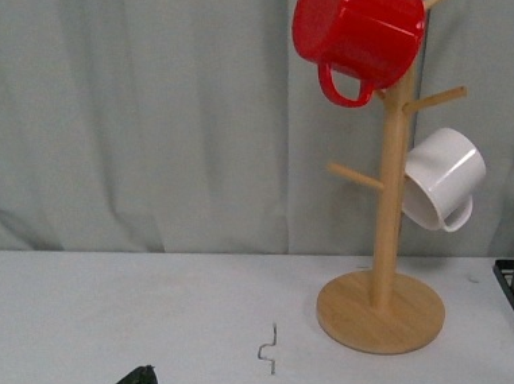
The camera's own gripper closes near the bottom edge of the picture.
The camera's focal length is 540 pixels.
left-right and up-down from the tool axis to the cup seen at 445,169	Right 10.2 cm, down 9.6 cm
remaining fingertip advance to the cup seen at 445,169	36.5 cm
